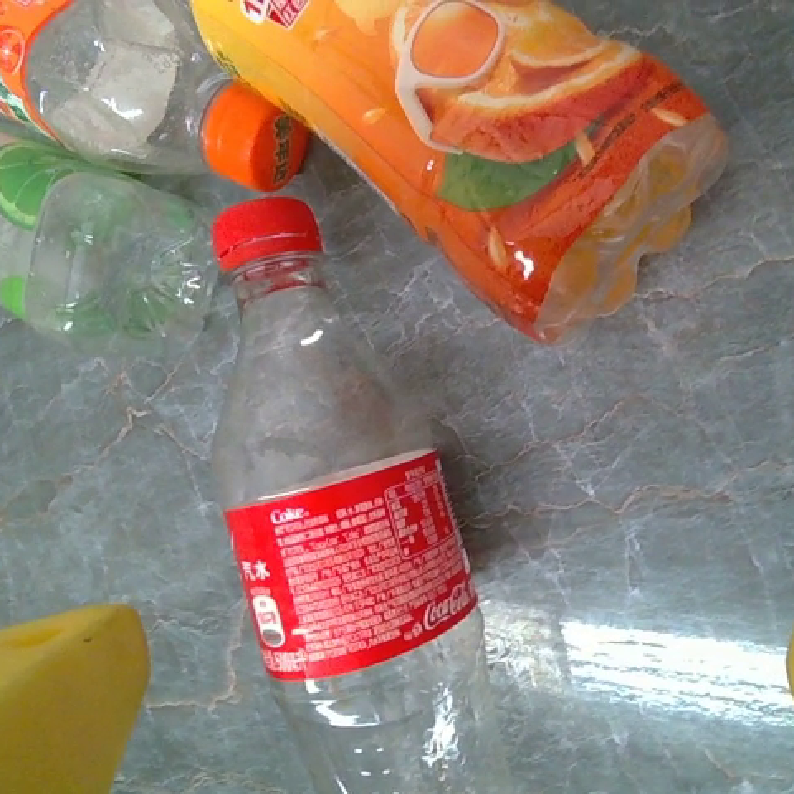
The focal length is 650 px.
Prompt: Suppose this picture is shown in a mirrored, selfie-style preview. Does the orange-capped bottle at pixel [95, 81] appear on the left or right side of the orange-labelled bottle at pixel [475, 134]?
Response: Right.

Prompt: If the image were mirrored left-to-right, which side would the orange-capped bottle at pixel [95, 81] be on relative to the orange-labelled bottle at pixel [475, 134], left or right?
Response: Right.

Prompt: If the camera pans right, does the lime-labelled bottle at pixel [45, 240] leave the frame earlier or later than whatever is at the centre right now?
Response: Earlier.

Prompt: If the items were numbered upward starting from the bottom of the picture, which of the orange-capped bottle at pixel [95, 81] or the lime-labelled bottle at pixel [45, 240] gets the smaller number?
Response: The lime-labelled bottle.

